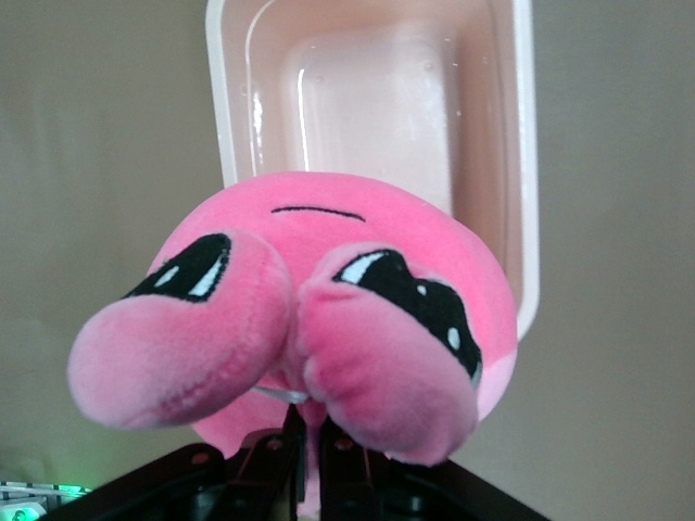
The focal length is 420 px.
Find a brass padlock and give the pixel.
I can't find the brass padlock in this picture.
Locate the toy and estimate the distance from the camera (centimetres).
[326, 314], 10.3cm
whats closer to the camera point [400, 431] or point [115, 135]
point [400, 431]
